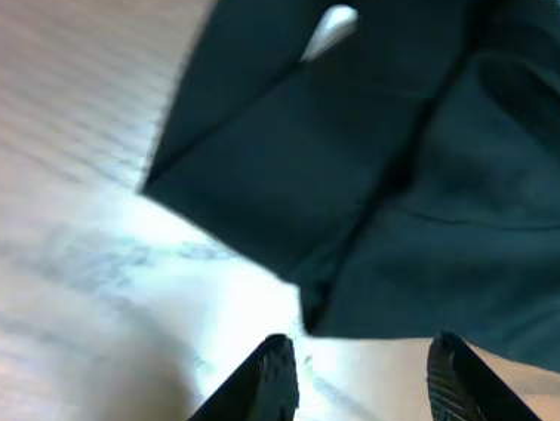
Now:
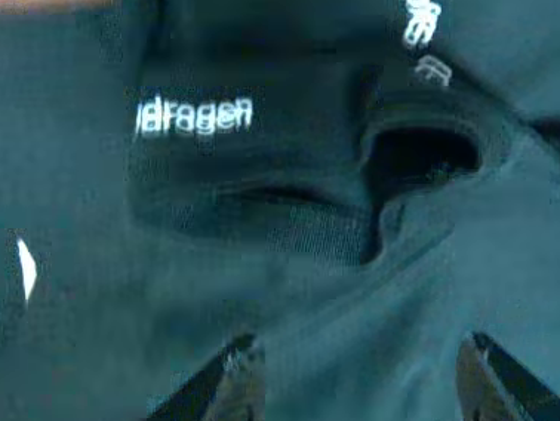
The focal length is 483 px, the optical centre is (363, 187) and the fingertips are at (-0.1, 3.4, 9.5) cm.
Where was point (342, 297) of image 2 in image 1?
[553, 220]
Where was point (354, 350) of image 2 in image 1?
[529, 263]
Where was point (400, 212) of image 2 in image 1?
out of view
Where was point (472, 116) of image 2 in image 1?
out of view
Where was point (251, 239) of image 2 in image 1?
[528, 132]
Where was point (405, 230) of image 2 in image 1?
out of view
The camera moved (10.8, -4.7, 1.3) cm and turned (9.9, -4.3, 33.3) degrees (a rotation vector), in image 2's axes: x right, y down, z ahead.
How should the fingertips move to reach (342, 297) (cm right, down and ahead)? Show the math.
Match in image 1: (553, 220)
Lens distortion: small
Without the rotation = (553, 220) rotated by (-9.9, 4.3, -33.3) degrees = (606, 177)
Disparity in x = 606 - 342 = 264 px
Pixels from centre = 606 - 363 = 243 px
Depth = (focal length * move right - pixels from centre * move ahead) / disparity = (483 * 10.8 - 243 * 1.3) / 264 = (5216.4 - 315.9) / 264 = 4900.5 / 264 = 18.6 cm
Right of the camera = (x - centre x) * depth / focal length = (342 - 363) * 18.6 / 483 = -0.8 cm
Down from the camera = (y - centre y) * depth / focal length = (297 - 187) * 18.6 / 483 = 4.2 cm
From the fingertips = (right, down, depth) - fingertips = (-0.8, 4.2, 18.6) - (-0.1, 3.4, 9.5) = (-0.7, 0.8, 9.1) cm
Between the fingers? no
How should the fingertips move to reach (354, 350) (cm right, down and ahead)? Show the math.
Match in image 1: (529, 263)
Lens distortion: small
Without the rotation = (529, 263) rotated by (-9.9, 4.3, -33.3) degrees = (613, 228)
Disparity in x = 613 - 354 = 259 px
Pixels from centre = 613 - 363 = 250 px
Depth = (focal length * move right - pixels from centre * move ahead) / disparity = (483 * 10.8 - 250 * 1.3) / 259 = (5216.4 - 325) / 259 = 4891.4 / 259 = 18.9 cm
Right of the camera = (x - centre x) * depth / focal length = (354 - 363) * 18.9 / 483 = -0.4 cm
Down from the camera = (y - centre y) * depth / focal length = (350 - 187) * 18.9 / 483 = 6.4 cm
From the fingertips = (right, down, depth) - fingertips = (-0.4, 6.4, 18.9) - (-0.1, 3.4, 9.5) = (-0.3, 3.0, 9.4) cm
Between the fingers? no
